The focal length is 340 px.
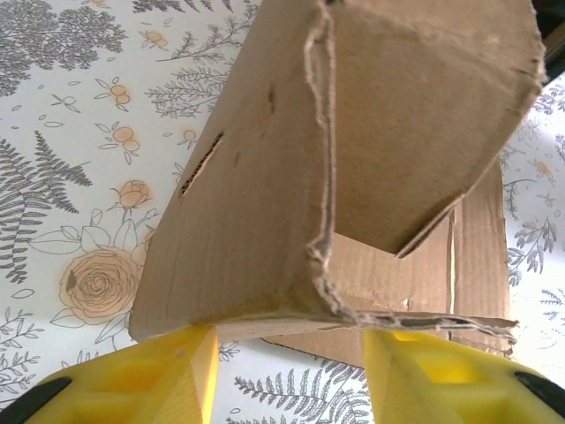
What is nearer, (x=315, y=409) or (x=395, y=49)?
(x=395, y=49)

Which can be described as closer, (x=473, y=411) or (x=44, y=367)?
(x=473, y=411)

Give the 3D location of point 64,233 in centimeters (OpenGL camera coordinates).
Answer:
(-12.6, -1.2, -19.4)

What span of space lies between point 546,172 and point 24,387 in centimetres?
44.9

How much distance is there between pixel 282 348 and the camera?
204 millimetres

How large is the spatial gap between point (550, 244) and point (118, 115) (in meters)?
0.373

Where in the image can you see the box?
(335, 177)

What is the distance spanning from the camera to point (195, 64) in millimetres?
270

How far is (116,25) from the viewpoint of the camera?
0.262 meters

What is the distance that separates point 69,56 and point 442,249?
0.308 m

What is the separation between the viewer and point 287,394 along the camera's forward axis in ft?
0.639

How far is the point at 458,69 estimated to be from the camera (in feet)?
0.215

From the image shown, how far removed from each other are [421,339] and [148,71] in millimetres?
258

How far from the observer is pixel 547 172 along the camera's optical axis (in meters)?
0.348

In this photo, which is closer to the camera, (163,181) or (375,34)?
(375,34)

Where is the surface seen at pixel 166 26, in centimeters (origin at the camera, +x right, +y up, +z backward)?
(-9.7, 15.0, -27.6)

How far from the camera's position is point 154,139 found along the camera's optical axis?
23.4cm

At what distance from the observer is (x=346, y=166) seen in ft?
0.253
